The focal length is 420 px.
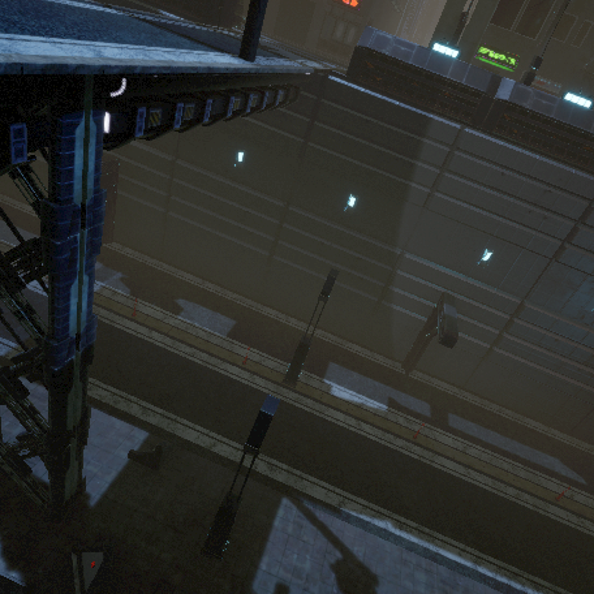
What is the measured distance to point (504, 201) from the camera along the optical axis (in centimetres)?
1694

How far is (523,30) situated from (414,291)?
1589cm

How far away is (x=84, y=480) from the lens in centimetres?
1266

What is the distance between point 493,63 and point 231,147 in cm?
1687

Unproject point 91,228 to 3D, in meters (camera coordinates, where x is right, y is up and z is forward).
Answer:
(-3.80, 1.30, 7.94)

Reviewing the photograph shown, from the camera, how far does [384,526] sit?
14.7 metres

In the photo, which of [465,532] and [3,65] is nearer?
[3,65]

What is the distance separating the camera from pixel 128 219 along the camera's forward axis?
23.1m

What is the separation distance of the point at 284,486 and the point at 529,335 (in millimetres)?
13289

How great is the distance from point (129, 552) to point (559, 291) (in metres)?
19.0

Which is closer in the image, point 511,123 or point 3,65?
point 3,65

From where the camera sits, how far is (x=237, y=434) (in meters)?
16.1

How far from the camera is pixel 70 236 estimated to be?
7.47 m

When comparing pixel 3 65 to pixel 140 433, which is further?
pixel 140 433

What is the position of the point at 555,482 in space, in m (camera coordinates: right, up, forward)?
(11.68, -8.31, 18.59)

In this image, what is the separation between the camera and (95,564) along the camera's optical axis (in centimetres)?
1118

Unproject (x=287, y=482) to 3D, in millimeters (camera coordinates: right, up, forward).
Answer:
(-287, -6472, 15041)

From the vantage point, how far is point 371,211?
19.0 metres

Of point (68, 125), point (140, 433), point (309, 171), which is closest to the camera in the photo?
point (68, 125)

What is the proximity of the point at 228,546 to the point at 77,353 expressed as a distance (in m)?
7.58

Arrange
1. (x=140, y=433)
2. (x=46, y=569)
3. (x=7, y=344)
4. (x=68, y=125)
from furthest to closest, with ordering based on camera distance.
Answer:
(x=7, y=344) > (x=140, y=433) > (x=46, y=569) > (x=68, y=125)

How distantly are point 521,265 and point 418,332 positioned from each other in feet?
19.5

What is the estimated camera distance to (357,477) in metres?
16.0
